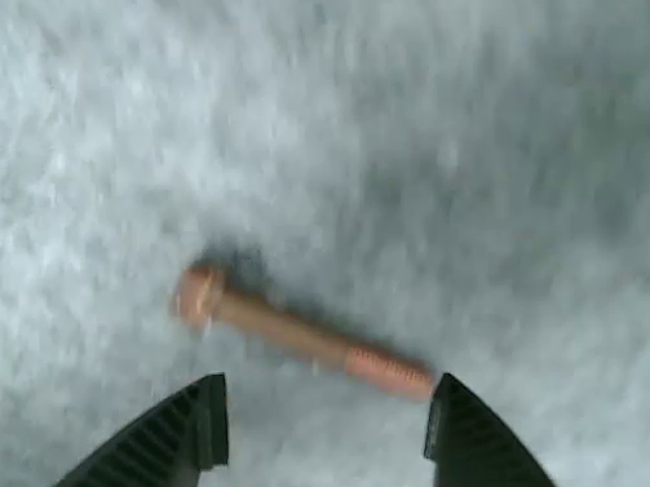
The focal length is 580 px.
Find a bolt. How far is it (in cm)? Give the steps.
Location: (296, 333)
Endpoints: (177, 286), (433, 372)
Span in the image = sqrt((433 - 177)^2 + (372 - 286)^2) = 270 px
Actual span ≈ 7.5 cm
Distance = focal length * actual span / span in the image = 580 * 7.5 / 270 = 16.1 cm
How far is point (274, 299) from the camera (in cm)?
15.7
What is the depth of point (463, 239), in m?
0.141
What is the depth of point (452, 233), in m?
0.140
